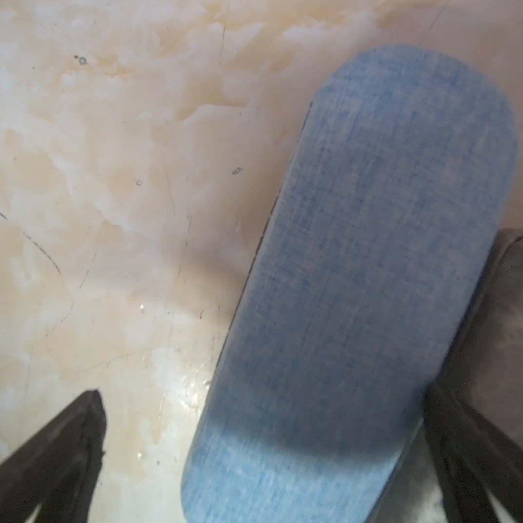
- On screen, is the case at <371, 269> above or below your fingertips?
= Above.
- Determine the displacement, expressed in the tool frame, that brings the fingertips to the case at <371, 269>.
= 3.1 cm right; 3.7 cm up; 1.6 cm forward.
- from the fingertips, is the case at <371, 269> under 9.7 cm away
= Yep.
